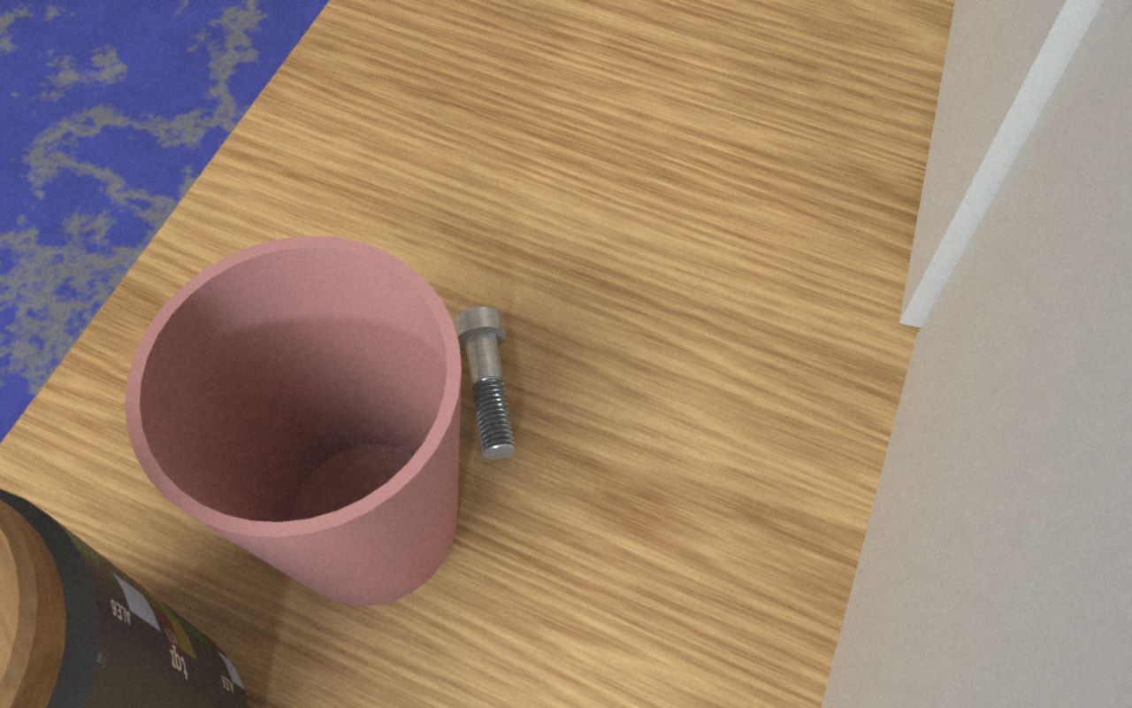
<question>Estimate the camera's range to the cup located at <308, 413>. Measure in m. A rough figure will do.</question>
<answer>0.29</answer>
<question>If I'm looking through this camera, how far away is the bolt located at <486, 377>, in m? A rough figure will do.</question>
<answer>0.32</answer>
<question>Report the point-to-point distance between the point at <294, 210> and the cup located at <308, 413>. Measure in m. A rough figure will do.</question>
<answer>0.09</answer>
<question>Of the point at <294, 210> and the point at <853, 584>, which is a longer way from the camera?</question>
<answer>point at <294, 210></answer>
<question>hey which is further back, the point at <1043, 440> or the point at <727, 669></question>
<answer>point at <727, 669></answer>
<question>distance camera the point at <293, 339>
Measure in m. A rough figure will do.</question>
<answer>0.27</answer>
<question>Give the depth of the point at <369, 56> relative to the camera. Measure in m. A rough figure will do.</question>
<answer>0.39</answer>
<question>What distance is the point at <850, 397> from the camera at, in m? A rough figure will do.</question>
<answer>0.33</answer>
